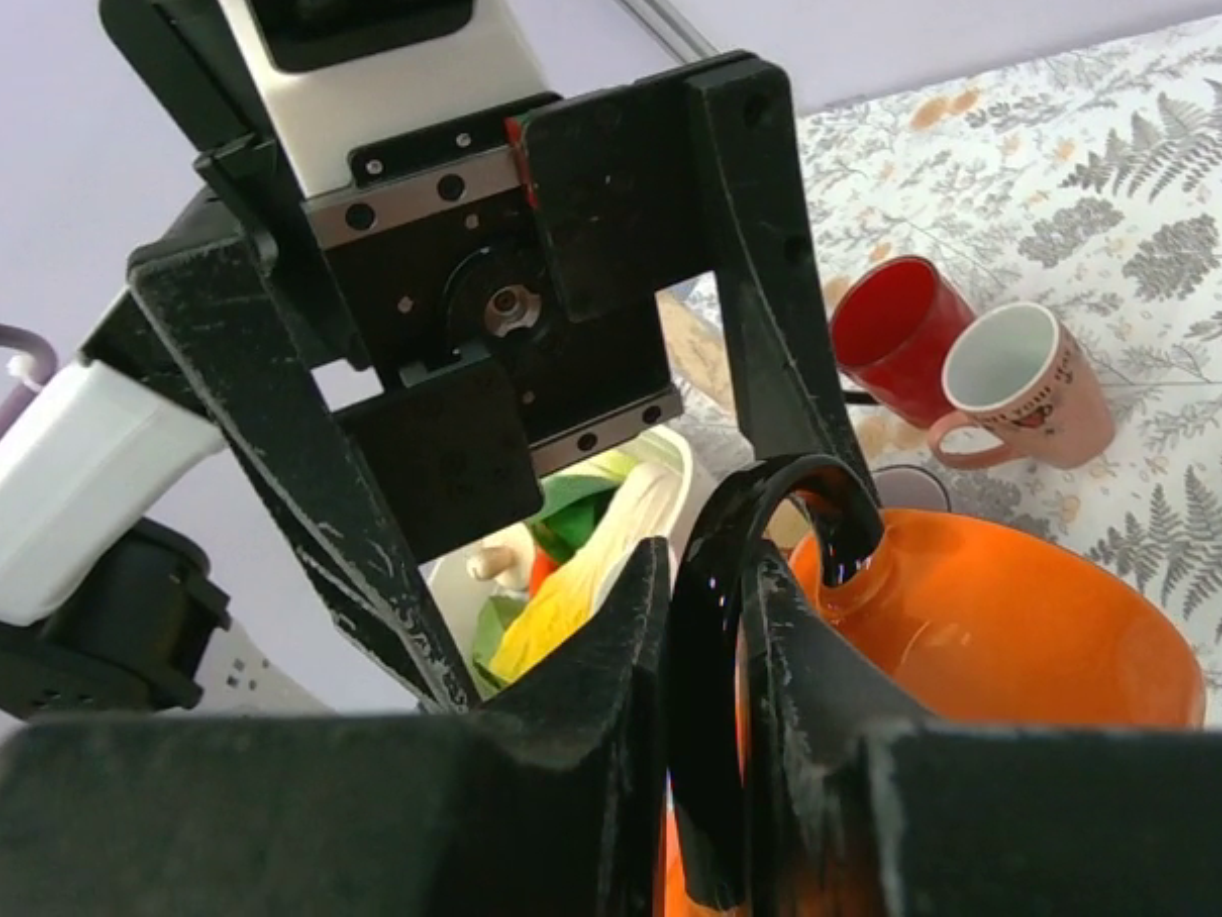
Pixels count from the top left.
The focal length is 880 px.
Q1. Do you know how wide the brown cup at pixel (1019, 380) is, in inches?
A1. Approximately 3.2 inches

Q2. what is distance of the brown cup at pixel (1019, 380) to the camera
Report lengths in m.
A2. Approximately 0.478 meters

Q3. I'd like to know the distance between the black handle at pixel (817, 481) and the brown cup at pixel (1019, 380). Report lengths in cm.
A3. Approximately 36.2 centimeters

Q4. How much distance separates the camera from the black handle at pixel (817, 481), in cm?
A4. Approximately 15.0 centimeters

